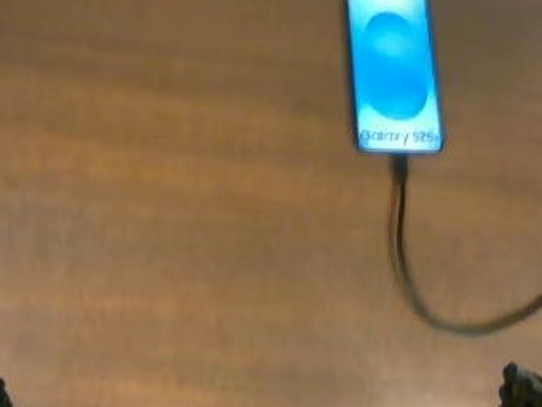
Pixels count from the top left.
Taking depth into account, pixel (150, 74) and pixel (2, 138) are 12 centimetres apart.
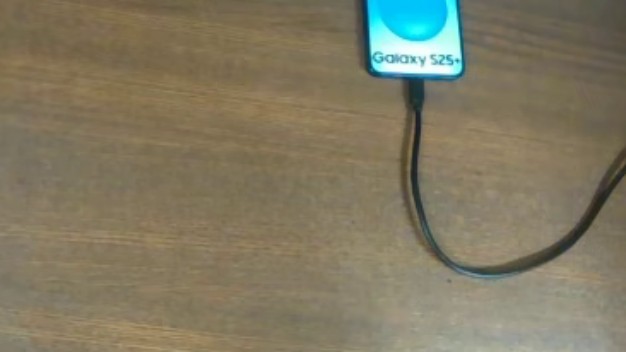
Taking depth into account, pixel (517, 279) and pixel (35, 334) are 34 centimetres apart.
